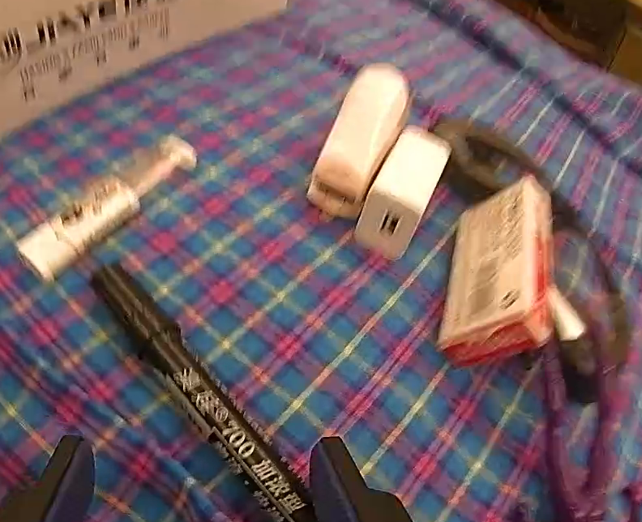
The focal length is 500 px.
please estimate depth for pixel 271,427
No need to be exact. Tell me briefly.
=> Roughly 14 cm from the viewpoint.
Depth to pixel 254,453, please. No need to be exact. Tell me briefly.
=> 12 cm, roughly.
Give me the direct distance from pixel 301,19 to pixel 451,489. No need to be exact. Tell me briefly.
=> About 29 cm apart.
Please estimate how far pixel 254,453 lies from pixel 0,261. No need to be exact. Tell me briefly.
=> Roughly 12 cm in a straight line.
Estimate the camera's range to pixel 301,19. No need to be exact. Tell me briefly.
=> 31 cm.
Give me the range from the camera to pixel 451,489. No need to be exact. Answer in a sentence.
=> It's roughly 14 cm from the lens.
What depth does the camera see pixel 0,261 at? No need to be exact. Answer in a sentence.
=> That's 16 cm.
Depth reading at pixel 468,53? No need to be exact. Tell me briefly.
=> Roughly 34 cm from the viewpoint.
